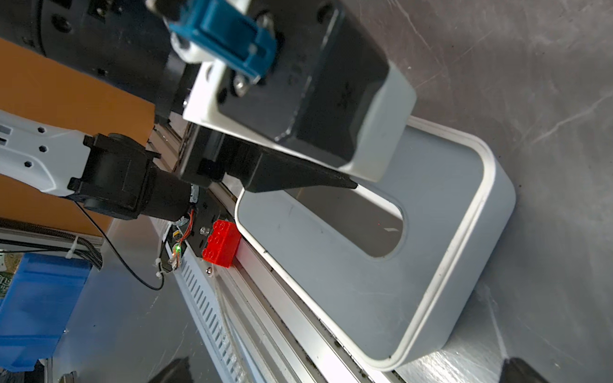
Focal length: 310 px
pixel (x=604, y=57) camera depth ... 0.173m
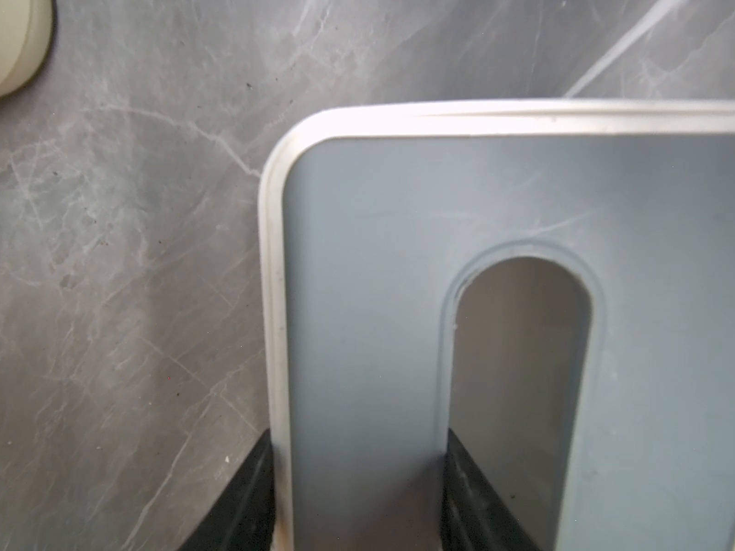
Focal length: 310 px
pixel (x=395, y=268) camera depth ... 0.076m
